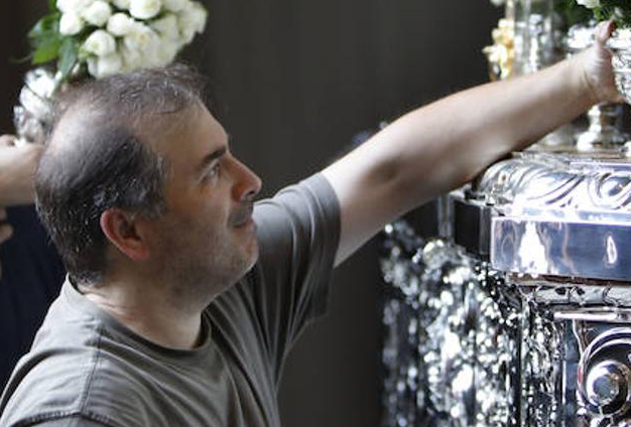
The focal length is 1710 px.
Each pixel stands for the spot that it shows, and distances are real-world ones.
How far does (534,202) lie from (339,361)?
5.75ft

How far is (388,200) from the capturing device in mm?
2573

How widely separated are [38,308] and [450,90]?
1.20 m

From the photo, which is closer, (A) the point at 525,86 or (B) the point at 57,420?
(B) the point at 57,420

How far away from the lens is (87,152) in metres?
2.13

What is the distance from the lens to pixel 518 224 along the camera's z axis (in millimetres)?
2273

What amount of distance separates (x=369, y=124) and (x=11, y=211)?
0.94 meters

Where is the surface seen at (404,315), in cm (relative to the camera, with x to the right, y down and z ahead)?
(18, 20, 341)

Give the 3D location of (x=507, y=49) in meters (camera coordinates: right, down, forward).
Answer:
(0.36, -0.30, 3.16)

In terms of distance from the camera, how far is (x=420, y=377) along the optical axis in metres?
3.27

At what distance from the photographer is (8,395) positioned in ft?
6.89

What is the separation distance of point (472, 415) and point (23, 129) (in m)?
0.94

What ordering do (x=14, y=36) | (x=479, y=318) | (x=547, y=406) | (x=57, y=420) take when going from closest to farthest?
(x=57, y=420) → (x=547, y=406) → (x=479, y=318) → (x=14, y=36)

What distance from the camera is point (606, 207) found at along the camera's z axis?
218 centimetres

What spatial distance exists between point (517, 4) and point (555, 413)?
1.05 m

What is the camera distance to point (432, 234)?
9.87ft

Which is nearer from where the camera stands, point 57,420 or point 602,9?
point 57,420

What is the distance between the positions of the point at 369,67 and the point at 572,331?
1.74 metres

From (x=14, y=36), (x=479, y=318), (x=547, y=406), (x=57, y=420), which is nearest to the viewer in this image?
(x=57, y=420)

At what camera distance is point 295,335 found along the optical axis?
2.53 meters

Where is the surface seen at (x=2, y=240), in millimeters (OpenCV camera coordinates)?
(-521, 44, 2853)

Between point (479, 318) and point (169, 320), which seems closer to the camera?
point (169, 320)

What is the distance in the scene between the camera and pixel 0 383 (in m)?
3.07
